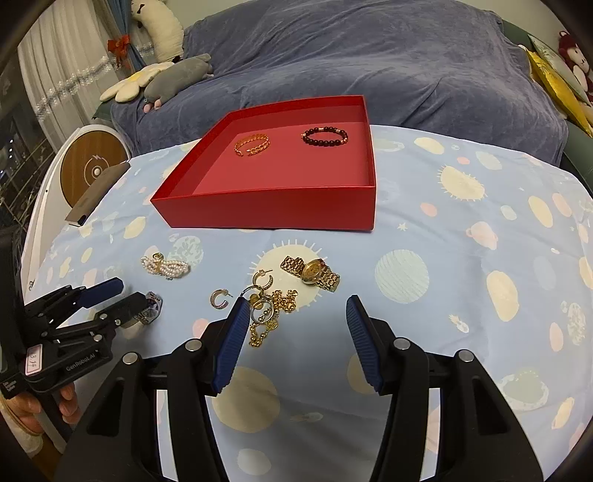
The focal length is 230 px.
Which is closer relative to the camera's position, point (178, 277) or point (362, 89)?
point (178, 277)

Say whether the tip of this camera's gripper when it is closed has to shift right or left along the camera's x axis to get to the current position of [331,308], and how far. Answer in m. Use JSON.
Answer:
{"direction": "right", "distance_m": 0.025}

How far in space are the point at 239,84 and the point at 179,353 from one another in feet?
3.197

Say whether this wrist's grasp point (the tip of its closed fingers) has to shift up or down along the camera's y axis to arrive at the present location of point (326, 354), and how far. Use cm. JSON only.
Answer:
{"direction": "down", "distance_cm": 4.2}

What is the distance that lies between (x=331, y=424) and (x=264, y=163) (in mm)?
302

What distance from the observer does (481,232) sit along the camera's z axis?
0.561 feet

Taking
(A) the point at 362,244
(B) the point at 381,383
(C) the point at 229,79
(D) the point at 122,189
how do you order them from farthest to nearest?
(C) the point at 229,79 → (D) the point at 122,189 → (A) the point at 362,244 → (B) the point at 381,383

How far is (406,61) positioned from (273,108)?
0.748 metres

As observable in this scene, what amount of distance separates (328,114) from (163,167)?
0.323 metres

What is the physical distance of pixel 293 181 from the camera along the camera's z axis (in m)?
0.262

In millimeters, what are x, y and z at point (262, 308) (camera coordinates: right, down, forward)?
(-27, 53, 174)

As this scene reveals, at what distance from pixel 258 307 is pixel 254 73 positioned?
1049 mm

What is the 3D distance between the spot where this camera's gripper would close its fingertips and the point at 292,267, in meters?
0.061

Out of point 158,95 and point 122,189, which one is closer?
point 122,189

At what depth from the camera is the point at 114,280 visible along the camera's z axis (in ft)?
0.595

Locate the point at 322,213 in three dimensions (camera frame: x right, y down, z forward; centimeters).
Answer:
(2.1, -2.3, 18.9)

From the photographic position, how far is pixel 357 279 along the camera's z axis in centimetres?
17.5

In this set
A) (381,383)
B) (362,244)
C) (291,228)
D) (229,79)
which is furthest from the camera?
(229,79)

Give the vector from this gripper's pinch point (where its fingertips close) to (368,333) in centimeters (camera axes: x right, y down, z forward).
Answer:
(2.8, 0.1, -4.6)

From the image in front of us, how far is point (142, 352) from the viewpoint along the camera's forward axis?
0.523 feet

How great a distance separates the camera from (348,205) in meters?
0.177

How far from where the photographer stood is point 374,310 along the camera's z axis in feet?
0.515

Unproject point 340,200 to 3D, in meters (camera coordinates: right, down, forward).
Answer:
(0.034, -0.032, 0.173)

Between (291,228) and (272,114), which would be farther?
(272,114)

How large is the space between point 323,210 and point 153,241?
214mm

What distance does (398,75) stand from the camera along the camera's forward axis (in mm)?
553

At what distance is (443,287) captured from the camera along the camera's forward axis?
153 mm
